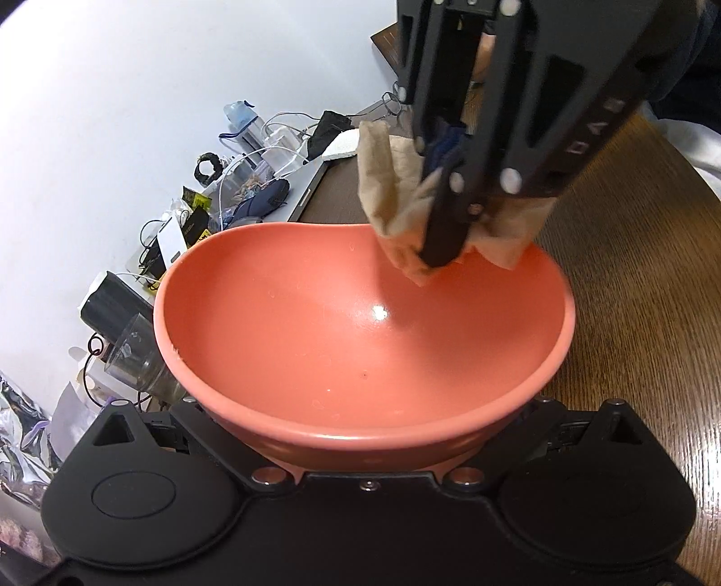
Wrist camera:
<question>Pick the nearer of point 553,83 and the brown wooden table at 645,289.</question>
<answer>point 553,83</answer>
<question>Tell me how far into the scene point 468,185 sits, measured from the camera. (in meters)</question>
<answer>around 0.107 meters</answer>
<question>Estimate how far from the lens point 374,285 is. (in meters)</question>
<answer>around 0.171 meters</answer>
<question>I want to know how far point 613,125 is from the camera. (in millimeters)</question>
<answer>around 60 millimeters</answer>
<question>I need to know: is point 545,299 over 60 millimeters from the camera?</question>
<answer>yes</answer>
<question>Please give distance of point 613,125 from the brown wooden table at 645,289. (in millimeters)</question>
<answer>around 114 millimeters</answer>
